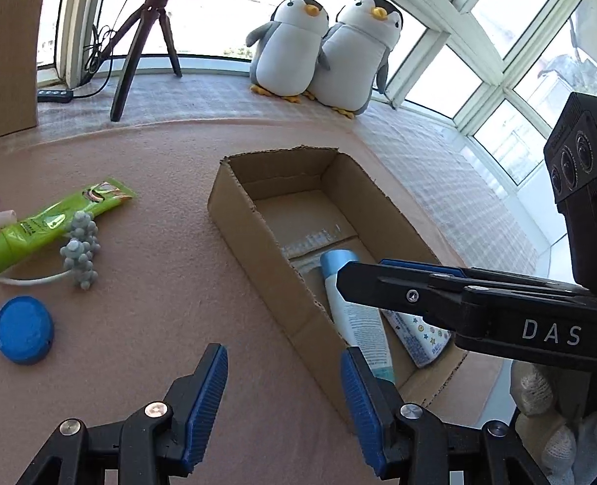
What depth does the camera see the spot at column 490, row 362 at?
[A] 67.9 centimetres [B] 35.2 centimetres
[B]
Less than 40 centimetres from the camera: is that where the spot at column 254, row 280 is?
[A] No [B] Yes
[B]
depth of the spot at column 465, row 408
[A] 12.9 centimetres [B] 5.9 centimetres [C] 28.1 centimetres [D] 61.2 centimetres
[C]
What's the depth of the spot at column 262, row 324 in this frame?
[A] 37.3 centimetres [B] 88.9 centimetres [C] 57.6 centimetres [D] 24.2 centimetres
[D]
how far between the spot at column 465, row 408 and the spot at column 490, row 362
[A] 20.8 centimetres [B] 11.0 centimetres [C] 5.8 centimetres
[B]
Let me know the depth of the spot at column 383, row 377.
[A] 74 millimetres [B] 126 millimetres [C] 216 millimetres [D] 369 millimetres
[C]
